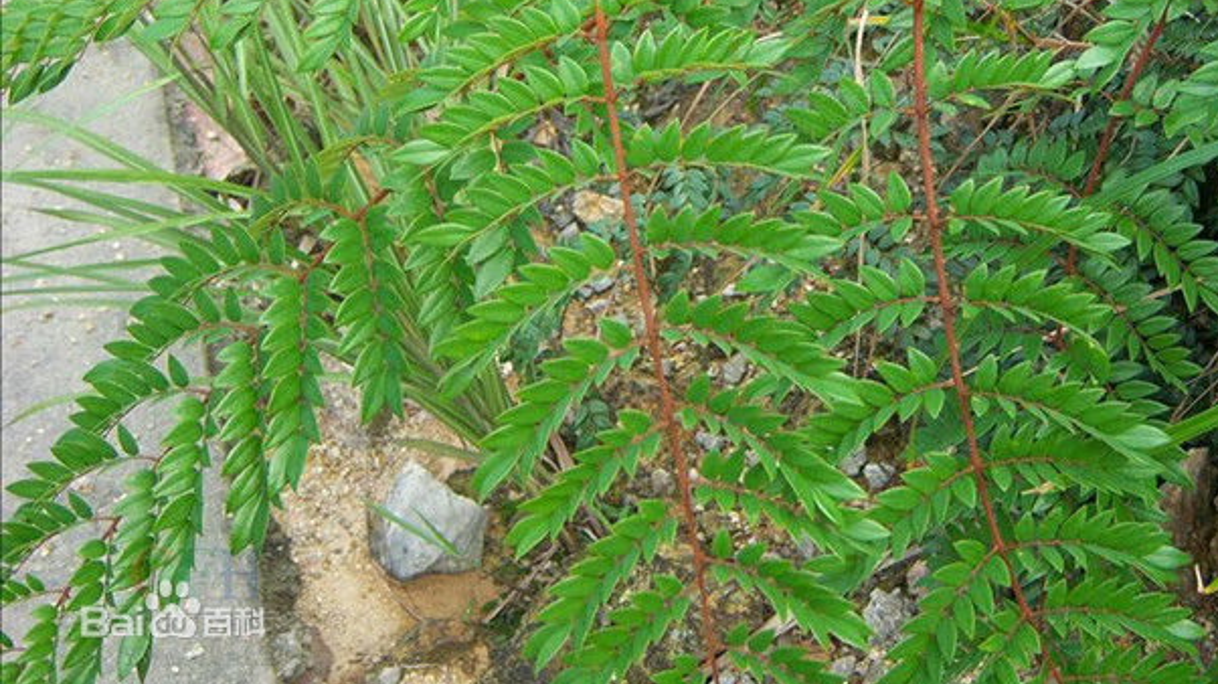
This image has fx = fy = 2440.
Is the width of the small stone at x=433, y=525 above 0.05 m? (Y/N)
Y.
